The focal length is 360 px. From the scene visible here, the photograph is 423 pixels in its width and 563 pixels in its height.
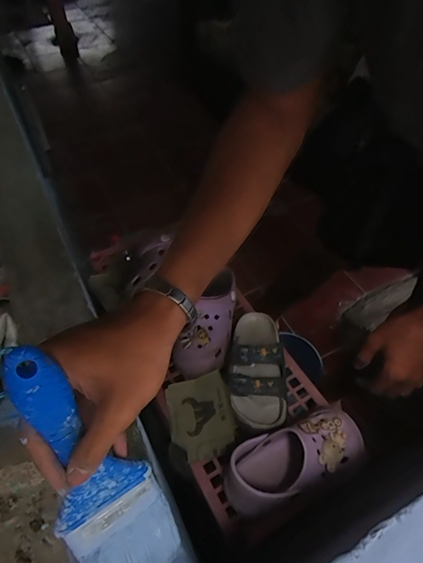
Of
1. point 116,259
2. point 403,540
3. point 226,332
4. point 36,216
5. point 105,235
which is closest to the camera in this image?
point 403,540

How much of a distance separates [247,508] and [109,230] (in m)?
1.412

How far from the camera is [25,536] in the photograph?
2.038 feet

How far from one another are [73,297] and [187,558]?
13.09 inches

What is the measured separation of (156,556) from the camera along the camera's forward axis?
0.289m

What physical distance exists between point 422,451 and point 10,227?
98.2 centimetres

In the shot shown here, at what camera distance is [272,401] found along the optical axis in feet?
1.708

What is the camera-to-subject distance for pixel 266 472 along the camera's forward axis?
0.464 m

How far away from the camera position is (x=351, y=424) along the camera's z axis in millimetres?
474

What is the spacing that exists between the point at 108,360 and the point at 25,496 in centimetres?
61.5

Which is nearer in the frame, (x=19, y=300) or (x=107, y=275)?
(x=19, y=300)

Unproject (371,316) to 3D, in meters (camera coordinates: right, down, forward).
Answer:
(0.518, 0.112, 1.177)

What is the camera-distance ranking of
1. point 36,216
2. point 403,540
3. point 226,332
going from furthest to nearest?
point 36,216 → point 226,332 → point 403,540

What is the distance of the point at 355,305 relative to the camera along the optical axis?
1.264 m

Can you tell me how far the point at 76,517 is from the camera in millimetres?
253

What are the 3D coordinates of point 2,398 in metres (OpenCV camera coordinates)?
(-0.298, 0.167, 0.517)

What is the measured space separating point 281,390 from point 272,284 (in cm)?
45.4

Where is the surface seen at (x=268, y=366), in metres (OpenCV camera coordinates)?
(0.085, 0.128, 0.543)

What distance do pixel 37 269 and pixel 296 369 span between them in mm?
415

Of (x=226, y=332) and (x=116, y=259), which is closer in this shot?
(x=226, y=332)

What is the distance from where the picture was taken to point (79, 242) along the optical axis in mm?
1526

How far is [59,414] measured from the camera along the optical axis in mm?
222

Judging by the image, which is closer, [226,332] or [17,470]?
[226,332]
